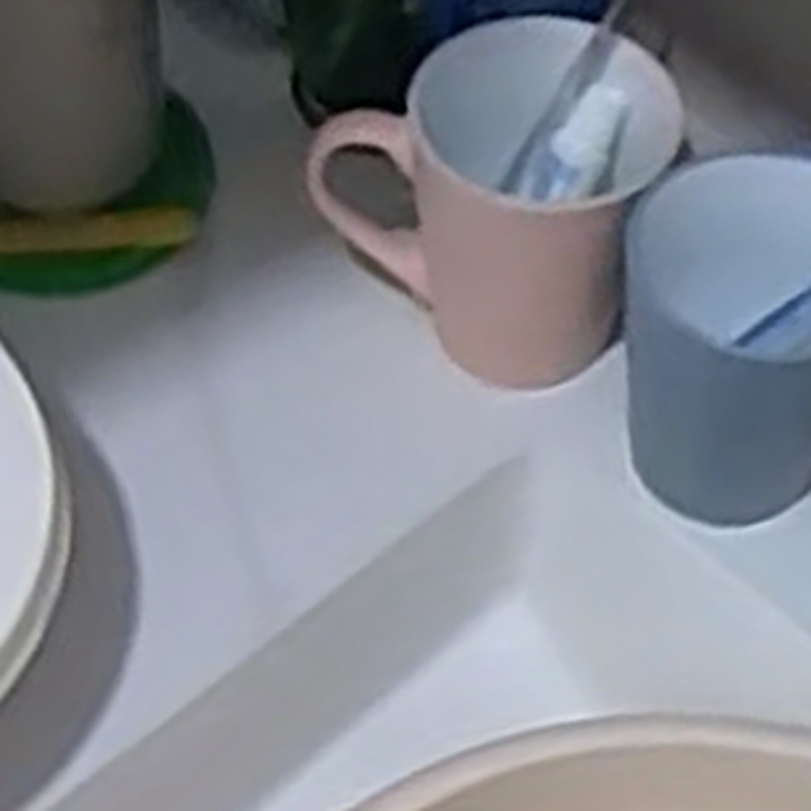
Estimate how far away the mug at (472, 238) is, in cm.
74.9
